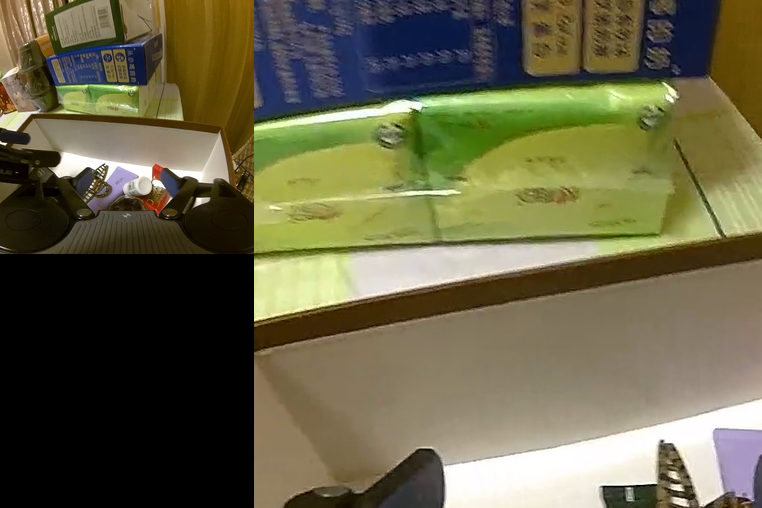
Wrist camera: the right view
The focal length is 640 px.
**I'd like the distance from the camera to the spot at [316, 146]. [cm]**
31 cm

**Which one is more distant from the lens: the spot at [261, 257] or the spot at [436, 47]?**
the spot at [261, 257]

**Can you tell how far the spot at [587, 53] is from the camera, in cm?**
29 cm

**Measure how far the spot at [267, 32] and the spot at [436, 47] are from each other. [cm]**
8 cm

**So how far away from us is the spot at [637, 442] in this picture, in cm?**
27 cm

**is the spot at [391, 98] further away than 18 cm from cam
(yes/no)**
yes

